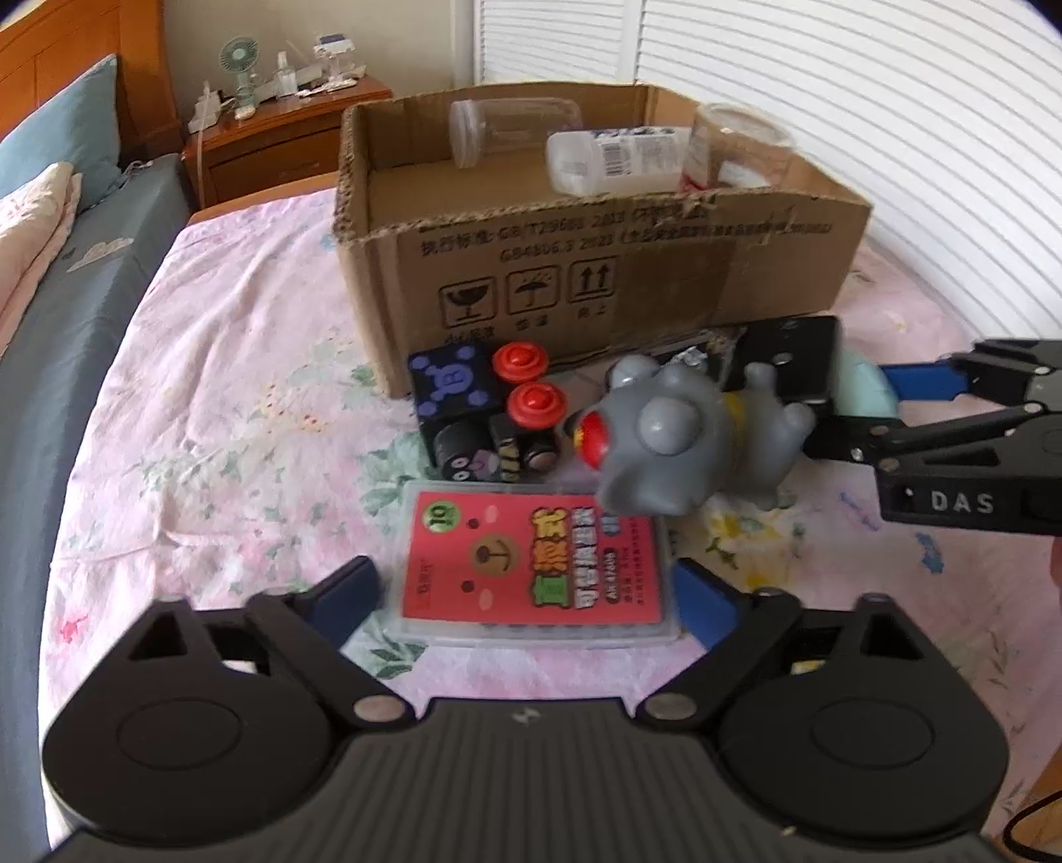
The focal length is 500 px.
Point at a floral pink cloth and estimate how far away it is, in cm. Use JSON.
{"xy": [245, 459], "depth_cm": 17.8}
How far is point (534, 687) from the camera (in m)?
0.133
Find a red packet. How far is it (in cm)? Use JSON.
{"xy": [510, 558], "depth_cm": 15.2}
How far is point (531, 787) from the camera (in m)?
0.046
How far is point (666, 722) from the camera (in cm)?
5.7
